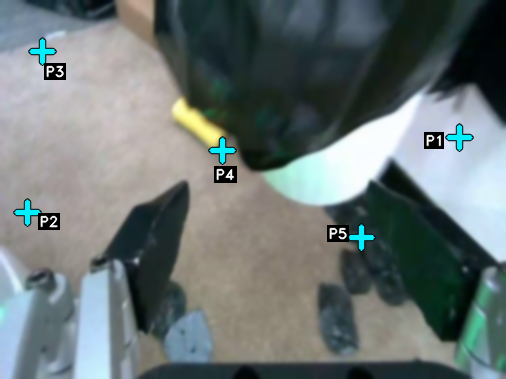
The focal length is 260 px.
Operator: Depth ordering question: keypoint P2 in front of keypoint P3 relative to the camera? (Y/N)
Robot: Y
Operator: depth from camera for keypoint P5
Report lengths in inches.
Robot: approx. 19.7 inches
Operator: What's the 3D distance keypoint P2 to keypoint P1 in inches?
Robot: approx. 28.1 inches
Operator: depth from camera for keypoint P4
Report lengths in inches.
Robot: approx. 21.3 inches
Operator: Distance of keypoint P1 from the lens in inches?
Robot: approx. 17.0 inches
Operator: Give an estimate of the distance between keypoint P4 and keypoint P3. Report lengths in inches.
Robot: approx. 16.6 inches
